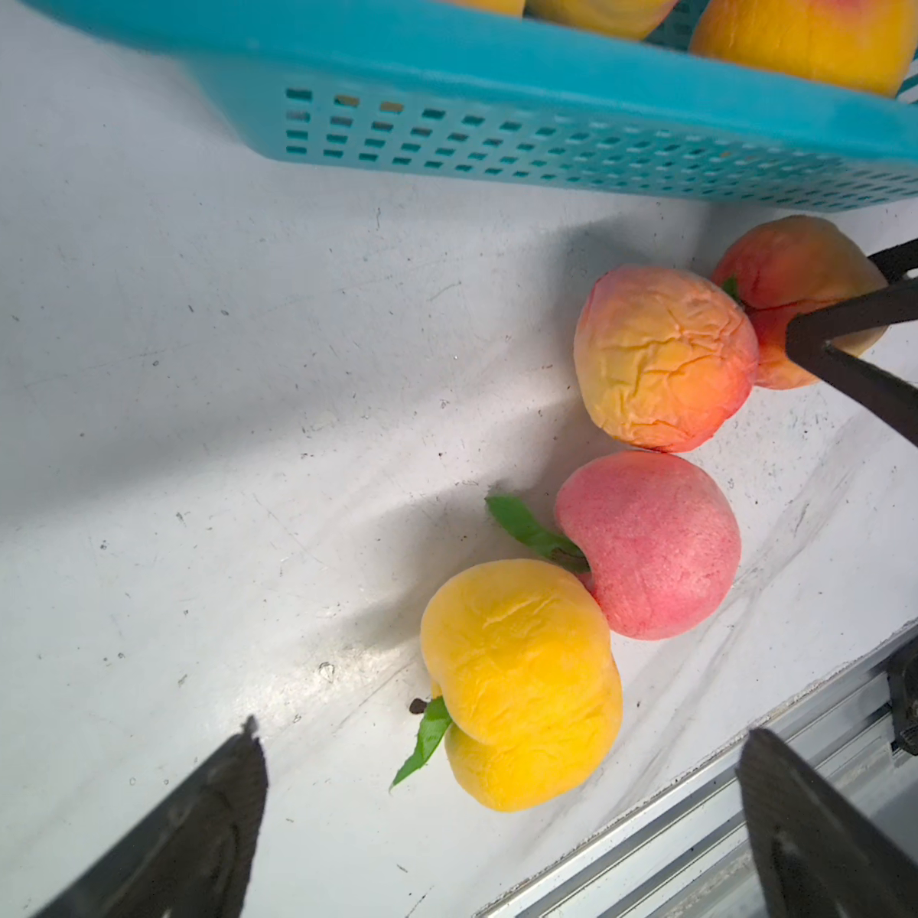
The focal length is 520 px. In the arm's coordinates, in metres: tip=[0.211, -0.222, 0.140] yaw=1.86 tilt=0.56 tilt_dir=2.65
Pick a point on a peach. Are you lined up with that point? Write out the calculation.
Peach: at (642, 511)
Going straight down, the gripper lands at: (362, 568)
Error right in the picture ≈ 0.087 m
Error up in the picture ≈ 0.025 m
Picture right, in the arm's axes = (cos(yaw), sin(yaw)) = (cos(1.86), sin(1.86)) = (-0.285, 0.958)
Picture up, in the arm's axes = (-sin(yaw), cos(yaw)) = (-0.958, -0.285)
Move = error right × picture right + error up × picture up = 0.087 × (-0.285, 0.958) + 0.025 × (-0.958, -0.285) = (-0.049, 0.076) m
Target = tip + move = (0.211, -0.222) + (-0.049, 0.076) = (0.162, -0.146) m
Length of the move = √((-0.049)² + 0.076²) = 0.090 m
Lined up (within 0.02 m)? 0.090 ≥ 0.02, so no
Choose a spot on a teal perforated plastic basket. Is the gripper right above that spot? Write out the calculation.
Teal perforated plastic basket: at (428, 87)
Going straight down, the gripper lands at: (362, 568)
Error right in the picture ≈ -0.004 m
Error up in the picture ≈ 0.115 m
Picture right, in the arm's axes = (cos(yaw), sin(yaw)) = (cos(1.86), sin(1.86)) = (-0.285, 0.958)
Picture up, in the arm's axes = (-sin(yaw), cos(yaw)) = (-0.958, -0.285)
Move = error right × picture right + error up × picture up = -0.004 × (-0.285, 0.958) + 0.115 × (-0.958, -0.285) = (-0.109, -0.037) m
Target = tip + move = (0.211, -0.222) + (-0.109, -0.037) = (0.102, -0.259) m
Length of the move = √((-0.109)² + (-0.037)²) = 0.115 m
Lined up (within 0.02 m)? 0.115 ≥ 0.02, so no
